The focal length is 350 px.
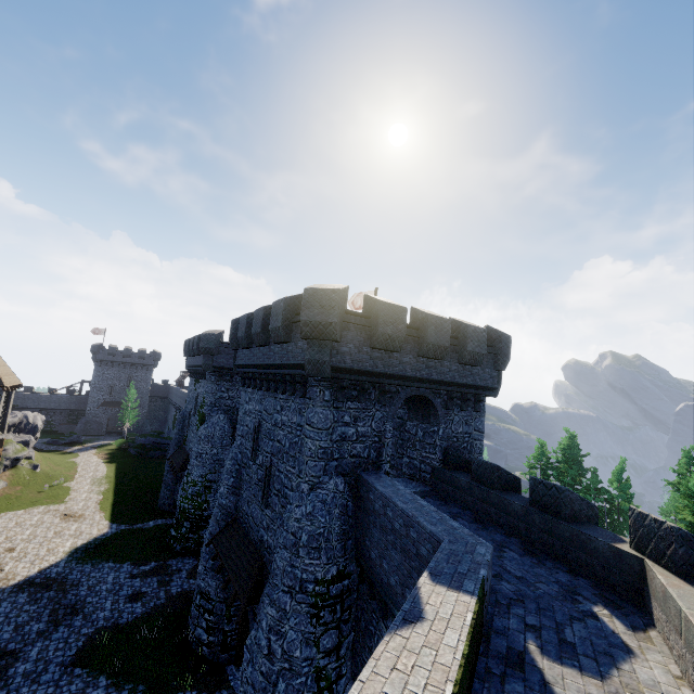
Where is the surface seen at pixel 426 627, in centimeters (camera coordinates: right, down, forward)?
(110, 386, 478)

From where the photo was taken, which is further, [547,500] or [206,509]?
[206,509]

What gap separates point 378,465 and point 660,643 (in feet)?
28.7

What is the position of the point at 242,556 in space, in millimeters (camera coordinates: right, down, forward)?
(-4545, 9113, 15070)

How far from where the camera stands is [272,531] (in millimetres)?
14125

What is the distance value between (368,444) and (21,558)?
26.2 meters

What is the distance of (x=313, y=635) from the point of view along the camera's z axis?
11.1 meters

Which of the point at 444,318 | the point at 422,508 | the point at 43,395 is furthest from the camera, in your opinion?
the point at 43,395

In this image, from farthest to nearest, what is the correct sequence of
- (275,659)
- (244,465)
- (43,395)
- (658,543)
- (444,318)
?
1. (43,395)
2. (244,465)
3. (444,318)
4. (275,659)
5. (658,543)

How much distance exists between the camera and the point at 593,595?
313 inches

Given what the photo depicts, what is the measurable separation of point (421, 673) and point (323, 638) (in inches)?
366

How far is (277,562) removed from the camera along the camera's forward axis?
12.3m

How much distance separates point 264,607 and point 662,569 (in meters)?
11.6

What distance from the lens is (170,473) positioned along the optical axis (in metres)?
34.6

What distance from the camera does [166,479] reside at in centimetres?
3469

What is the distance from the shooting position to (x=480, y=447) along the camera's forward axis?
17375mm

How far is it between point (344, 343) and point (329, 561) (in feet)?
24.4

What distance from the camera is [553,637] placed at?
6.39 meters

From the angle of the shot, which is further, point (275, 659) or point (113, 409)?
point (113, 409)

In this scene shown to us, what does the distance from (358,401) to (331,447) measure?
1990 mm

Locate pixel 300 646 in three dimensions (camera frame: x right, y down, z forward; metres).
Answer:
(-1.45, 9.46, 10.95)

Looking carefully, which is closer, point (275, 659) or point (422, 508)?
point (422, 508)

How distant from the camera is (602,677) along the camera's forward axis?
220 inches
